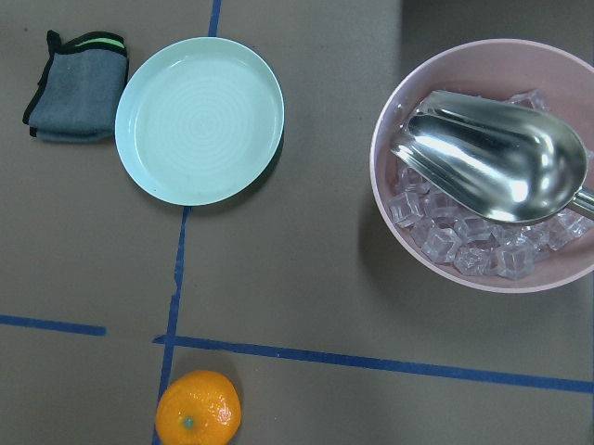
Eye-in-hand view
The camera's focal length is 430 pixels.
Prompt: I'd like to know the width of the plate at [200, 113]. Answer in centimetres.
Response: About 18.8 centimetres

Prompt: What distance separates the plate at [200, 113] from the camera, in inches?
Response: About 18.6 inches

